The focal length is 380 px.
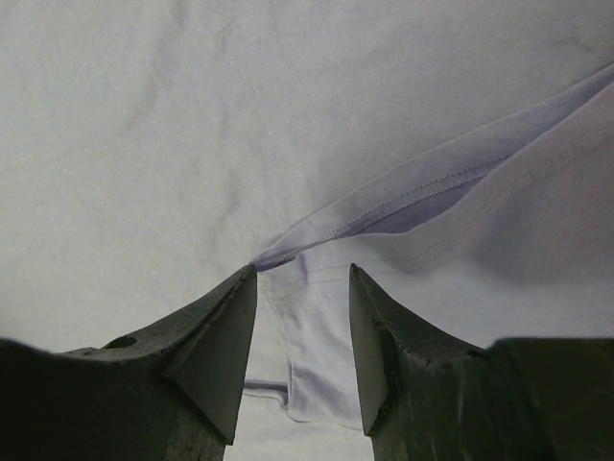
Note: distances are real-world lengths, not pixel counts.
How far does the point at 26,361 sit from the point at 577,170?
170 mm

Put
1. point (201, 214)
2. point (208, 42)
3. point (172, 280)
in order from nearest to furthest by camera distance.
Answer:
point (208, 42) < point (201, 214) < point (172, 280)

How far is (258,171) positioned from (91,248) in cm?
13.0

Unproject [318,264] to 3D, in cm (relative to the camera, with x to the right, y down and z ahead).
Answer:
(0.2, 1.9, 19.5)

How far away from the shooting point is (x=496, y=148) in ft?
0.501

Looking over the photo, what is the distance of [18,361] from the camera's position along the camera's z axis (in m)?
0.036

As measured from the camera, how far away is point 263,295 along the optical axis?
8.30 inches

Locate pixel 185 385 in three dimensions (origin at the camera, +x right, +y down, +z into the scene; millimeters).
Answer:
(-25, 30, 71)

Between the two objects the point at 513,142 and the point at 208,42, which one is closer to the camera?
the point at 513,142

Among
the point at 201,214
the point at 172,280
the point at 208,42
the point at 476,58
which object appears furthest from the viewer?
the point at 172,280

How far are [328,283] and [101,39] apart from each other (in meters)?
0.168

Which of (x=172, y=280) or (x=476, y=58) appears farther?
(x=172, y=280)

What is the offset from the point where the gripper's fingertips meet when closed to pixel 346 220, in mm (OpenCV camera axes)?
(21, -22, 33)

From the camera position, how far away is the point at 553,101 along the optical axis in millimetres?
142

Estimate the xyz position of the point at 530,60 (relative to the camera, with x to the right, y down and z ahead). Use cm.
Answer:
(8.1, -6.3, 14.0)

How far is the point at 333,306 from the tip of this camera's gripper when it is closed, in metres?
0.059

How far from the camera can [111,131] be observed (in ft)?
0.664

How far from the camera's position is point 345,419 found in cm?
22.5

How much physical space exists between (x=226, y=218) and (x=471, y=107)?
5.05 inches

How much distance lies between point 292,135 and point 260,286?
0.085m

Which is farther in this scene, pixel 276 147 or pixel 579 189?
pixel 276 147

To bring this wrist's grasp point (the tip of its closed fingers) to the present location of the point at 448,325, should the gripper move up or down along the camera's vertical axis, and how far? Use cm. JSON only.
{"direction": "down", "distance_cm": 2.9}

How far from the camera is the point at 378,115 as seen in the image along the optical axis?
16.2cm

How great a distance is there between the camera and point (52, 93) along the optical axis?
205 millimetres

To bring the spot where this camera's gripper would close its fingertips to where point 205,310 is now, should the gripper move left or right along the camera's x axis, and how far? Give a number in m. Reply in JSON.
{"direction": "left", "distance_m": 0.023}

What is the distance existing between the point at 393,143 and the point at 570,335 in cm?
11.9

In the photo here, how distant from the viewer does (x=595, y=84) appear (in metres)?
0.135
